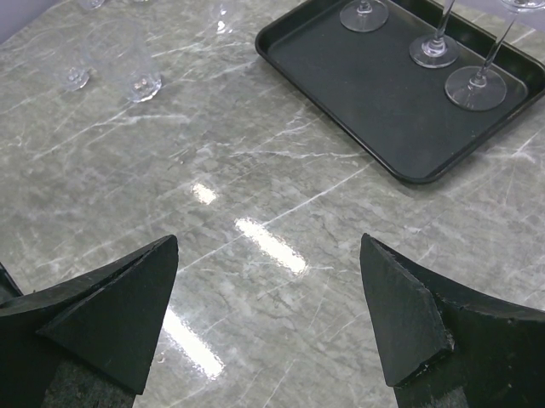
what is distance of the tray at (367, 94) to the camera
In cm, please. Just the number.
45.5
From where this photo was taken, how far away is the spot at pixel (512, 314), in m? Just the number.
0.062
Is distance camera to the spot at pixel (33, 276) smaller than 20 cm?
No.
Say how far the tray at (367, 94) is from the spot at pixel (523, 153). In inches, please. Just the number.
7.9
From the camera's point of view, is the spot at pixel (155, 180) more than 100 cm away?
No.
